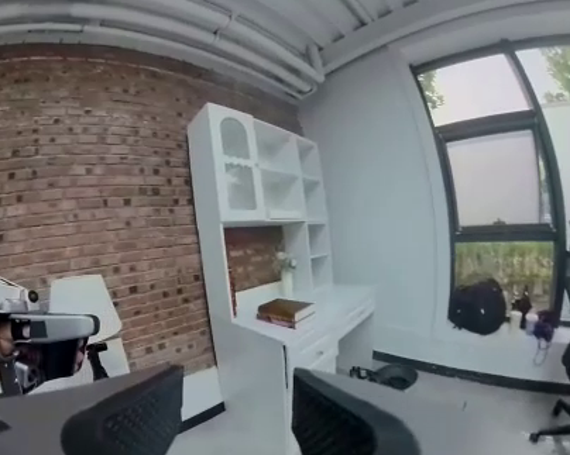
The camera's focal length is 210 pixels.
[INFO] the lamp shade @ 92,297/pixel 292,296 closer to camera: lamp shade @ 92,297
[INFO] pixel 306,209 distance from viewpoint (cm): 169
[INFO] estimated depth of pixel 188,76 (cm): 132
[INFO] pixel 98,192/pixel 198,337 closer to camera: pixel 98,192
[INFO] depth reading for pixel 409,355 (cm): 155
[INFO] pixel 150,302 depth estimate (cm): 94
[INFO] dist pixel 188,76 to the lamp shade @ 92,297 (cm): 161
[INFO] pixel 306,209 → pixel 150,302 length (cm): 128
